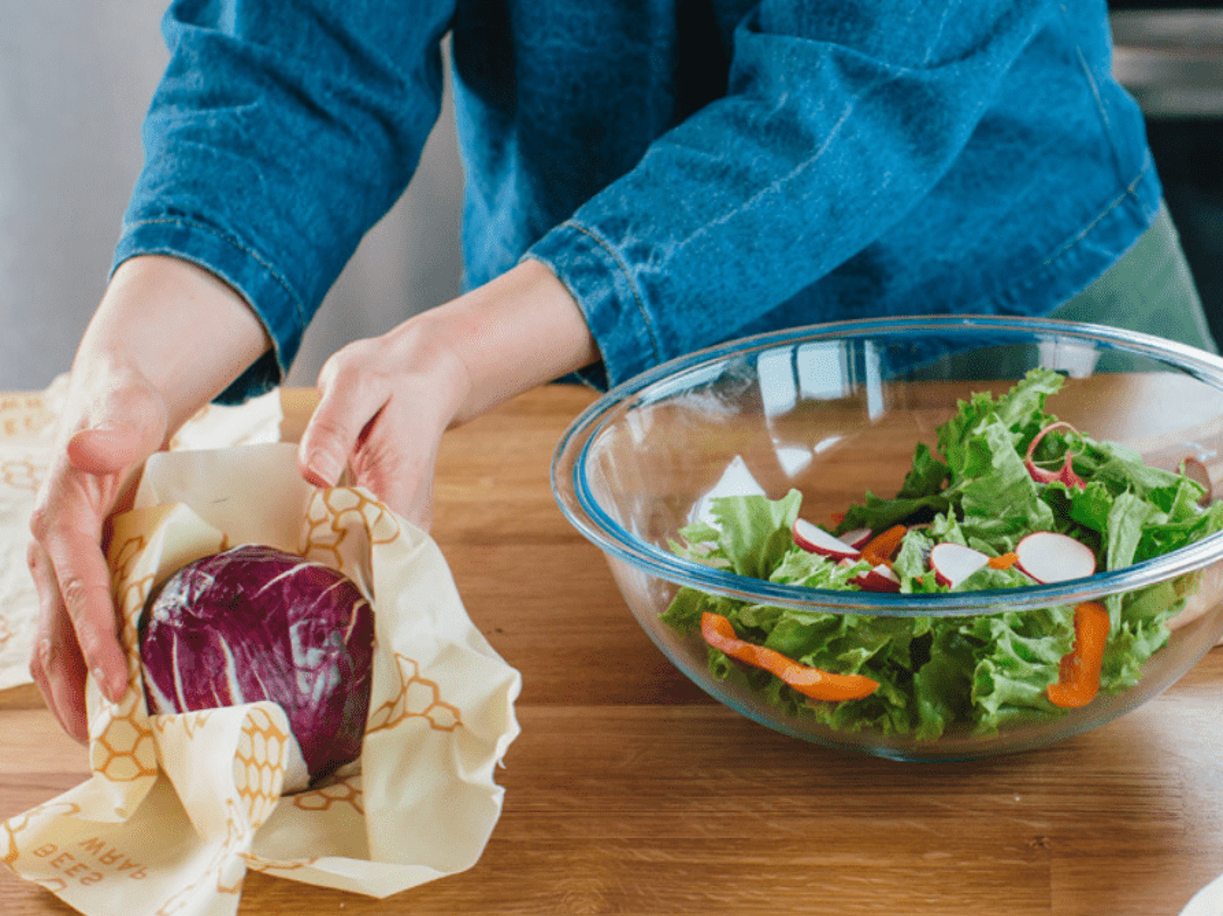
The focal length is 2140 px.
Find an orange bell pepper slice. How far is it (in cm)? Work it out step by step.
Pixel: (784, 664)
Endpoints: (700, 629), (864, 697)
Size in the image = sqrt((864 - 700)^2 + (697 - 629)^2) = 178 px
Real size: about 8.8 cm
Distance = focal length * real size / size in the image = 2140 * 8.8 / 178 = 105.8 cm
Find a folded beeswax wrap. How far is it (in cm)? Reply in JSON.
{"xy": [236, 757], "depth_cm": 104.9}
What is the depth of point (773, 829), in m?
1.073
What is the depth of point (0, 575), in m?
1.388
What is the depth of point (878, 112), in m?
1.311
